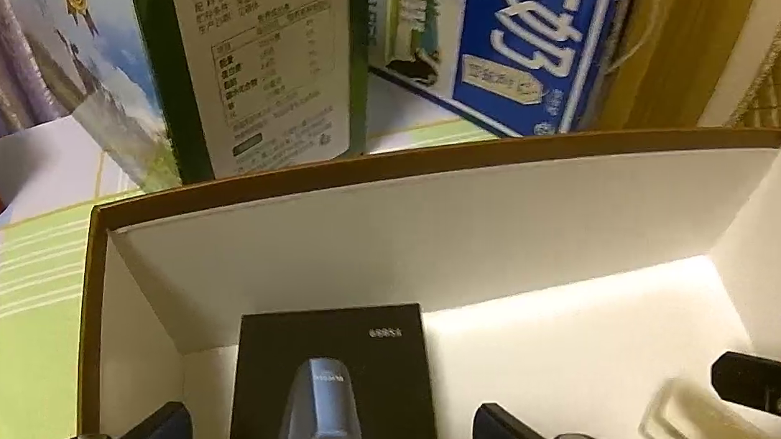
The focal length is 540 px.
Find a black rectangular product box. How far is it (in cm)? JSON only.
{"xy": [333, 427], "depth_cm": 19.5}
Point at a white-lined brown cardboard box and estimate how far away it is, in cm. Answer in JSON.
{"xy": [275, 248], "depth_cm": 20.9}
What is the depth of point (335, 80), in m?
0.277
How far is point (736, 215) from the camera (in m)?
0.258
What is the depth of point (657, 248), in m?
0.272
